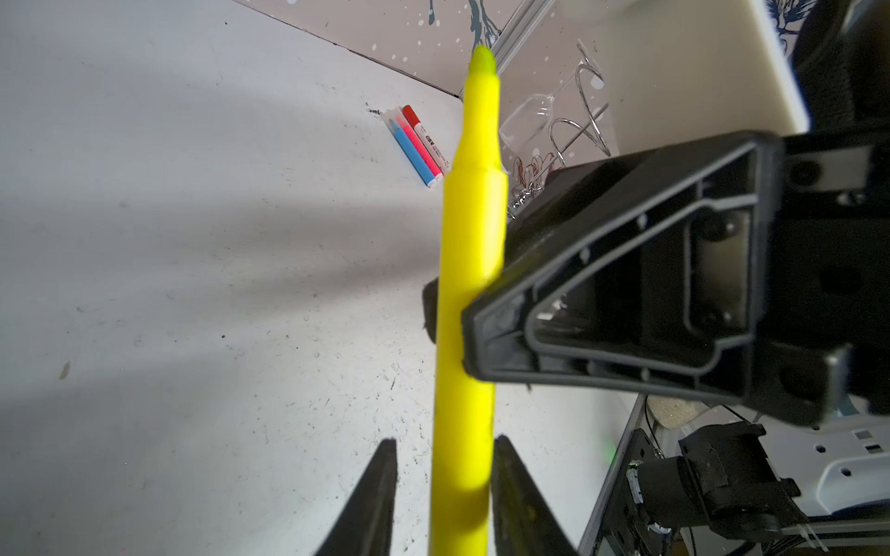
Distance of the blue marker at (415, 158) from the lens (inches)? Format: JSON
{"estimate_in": 18.4}

